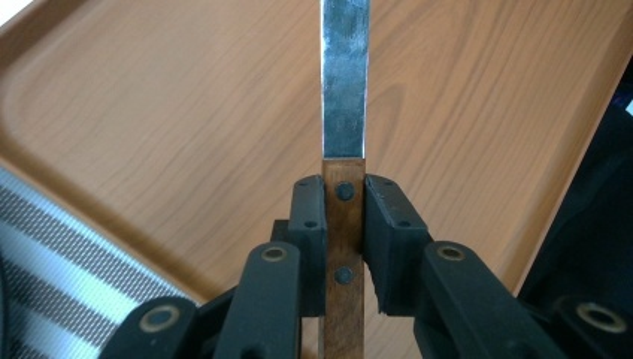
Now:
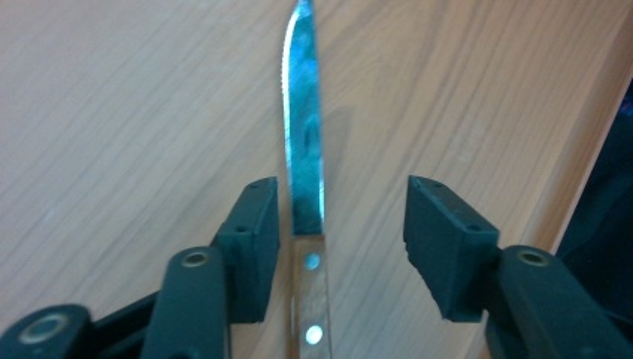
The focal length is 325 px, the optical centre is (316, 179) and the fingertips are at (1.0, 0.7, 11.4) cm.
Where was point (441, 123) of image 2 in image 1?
[470, 101]
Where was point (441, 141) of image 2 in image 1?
[470, 115]
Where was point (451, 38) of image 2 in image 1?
[480, 35]
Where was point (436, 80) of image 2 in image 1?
[468, 67]
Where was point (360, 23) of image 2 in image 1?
[410, 20]
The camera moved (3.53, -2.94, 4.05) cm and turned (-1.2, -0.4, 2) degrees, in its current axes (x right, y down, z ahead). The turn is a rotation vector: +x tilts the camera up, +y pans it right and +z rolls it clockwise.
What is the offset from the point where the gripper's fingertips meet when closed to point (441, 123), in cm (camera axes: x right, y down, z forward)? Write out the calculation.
Same point in image 1: (470, 101)
Lens distortion: small
With the camera's turn undone = (470, 101) rotated by (1.2, 0.4, -2) degrees = (471, 88)
Shift in y = 88 - 123 = -35 px
Pixels from centre = 88 - 179 = -91 px
Depth = (focal length × move down - pixels from centre × move ahead) / shift = (325 × (-2.94) - (-91) × 4.05) / (-35) = (-955.5 - (-368.55)) / (-35) = -586.95 / (-35) = 16.8 cm
Right of the camera = (x - centre x) × depth / focal length = (441 - 316) × 16.8 / 325 = 6.5 cm
Down from the camera = (y - centre y) × depth / focal length = (123 - 179) × 16.8 / 325 = -2.9 cm
From the fingertips = (right, down, depth) - fingertips = (6.5, -2.9, 16.8) - (1.0, 0.7, 11.4) = (5.5, -3.6, 5.4) cm
Would the fingertips close on that exact spot? no
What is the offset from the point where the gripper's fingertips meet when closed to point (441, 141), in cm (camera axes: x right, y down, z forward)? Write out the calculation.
Same point in image 1: (470, 115)
Lens distortion: small
With the camera's turn undone = (470, 115) rotated by (1.2, 0.4, -2) degrees = (471, 102)
Shift in y = 102 - 141 = -39 px
Pixels from centre = 102 - 179 = -77 px
Depth = (focal length × move down - pixels from centre × move ahead) / shift = (325 × (-2.94) - (-77) × 4.05) / (-39) = (-955.5 - (-311.85)) / (-39) = -643.65 / (-39) = 16.5 cm
Right of the camera = (x - centre x) × depth / focal length = (441 - 316) × 16.5 / 325 = 6.3 cm
Down from the camera = (y - centre y) × depth / focal length = (141 - 179) × 16.5 / 325 = -1.9 cm
From the fingertips = (right, down, depth) - fingertips = (6.3, -1.9, 16.5) - (1.0, 0.7, 11.4) = (5.3, -2.6, 5.1) cm
Would the fingertips close on that exact spot? no
